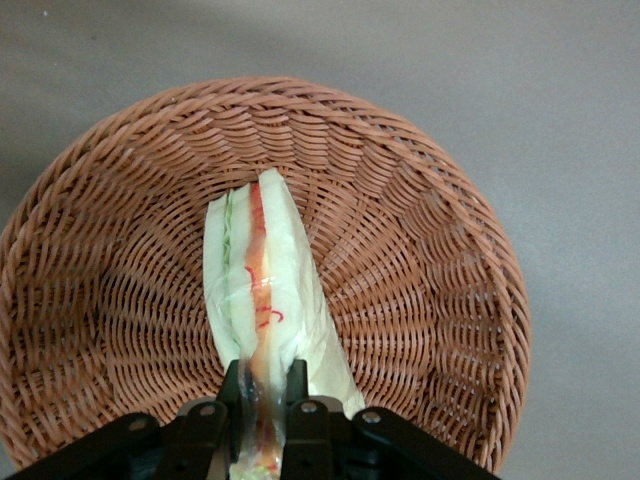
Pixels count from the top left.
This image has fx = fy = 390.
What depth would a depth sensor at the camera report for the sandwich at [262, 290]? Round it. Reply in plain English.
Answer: Its depth is about 16cm.
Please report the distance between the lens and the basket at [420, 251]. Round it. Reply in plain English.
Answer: It's roughly 24cm from the lens.
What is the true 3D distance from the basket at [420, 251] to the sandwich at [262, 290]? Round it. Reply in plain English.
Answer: It comes to 12cm.
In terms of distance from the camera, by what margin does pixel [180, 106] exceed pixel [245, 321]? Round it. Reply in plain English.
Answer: 3cm more distance.
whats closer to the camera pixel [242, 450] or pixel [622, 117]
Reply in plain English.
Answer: Looks like pixel [242, 450].
